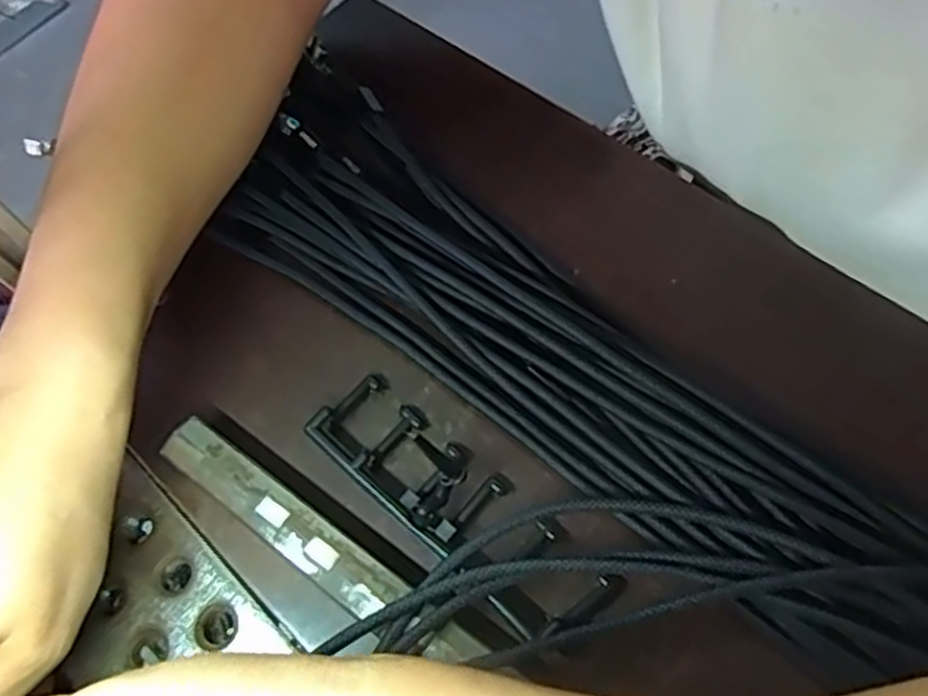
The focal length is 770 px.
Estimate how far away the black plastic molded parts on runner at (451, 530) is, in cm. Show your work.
Edges: (337, 402), (585, 622)
Physical size ≈ 11.1 cm
Apparent size = sqrt((585 - 337)^2 + (622 - 402)^2) = 332 px
Depth = focal length * physical size / apparent size = 770 * 11.1 / 332 = 25.7 cm
